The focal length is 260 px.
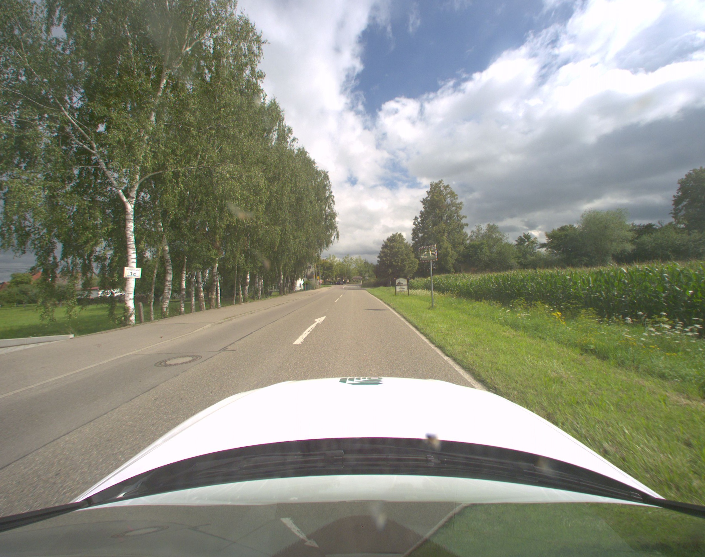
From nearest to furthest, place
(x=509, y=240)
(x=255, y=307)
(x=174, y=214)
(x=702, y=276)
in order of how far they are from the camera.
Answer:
(x=702, y=276) < (x=174, y=214) < (x=255, y=307) < (x=509, y=240)

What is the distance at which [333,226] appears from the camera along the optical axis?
1335 inches

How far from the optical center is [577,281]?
10.2 m

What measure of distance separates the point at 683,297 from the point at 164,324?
16.0 m

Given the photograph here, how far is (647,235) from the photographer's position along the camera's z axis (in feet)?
160

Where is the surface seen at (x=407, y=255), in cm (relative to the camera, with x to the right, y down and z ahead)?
(929, -388, 4930)

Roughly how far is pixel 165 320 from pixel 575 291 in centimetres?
1609

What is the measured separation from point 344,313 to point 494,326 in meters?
6.04

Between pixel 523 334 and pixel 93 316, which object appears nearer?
pixel 523 334

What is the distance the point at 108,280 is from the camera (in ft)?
36.5

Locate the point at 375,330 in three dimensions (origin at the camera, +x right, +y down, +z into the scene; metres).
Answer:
(0.52, 1.54, 7.61)

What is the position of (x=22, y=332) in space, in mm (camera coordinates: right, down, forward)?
(-22582, 3672, 17766)

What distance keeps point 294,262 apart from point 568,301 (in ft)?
80.1

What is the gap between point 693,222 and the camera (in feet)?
160

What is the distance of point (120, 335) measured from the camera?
7627 mm

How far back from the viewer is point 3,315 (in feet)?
120

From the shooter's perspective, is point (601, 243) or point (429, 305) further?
point (601, 243)

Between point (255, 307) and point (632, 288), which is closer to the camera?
point (632, 288)

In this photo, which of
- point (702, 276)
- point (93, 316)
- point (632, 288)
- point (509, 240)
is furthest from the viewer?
point (509, 240)

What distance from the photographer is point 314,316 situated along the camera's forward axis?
35.8ft

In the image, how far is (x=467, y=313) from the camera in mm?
10737

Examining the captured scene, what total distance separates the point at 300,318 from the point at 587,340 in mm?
8779

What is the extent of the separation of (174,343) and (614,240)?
65.5m
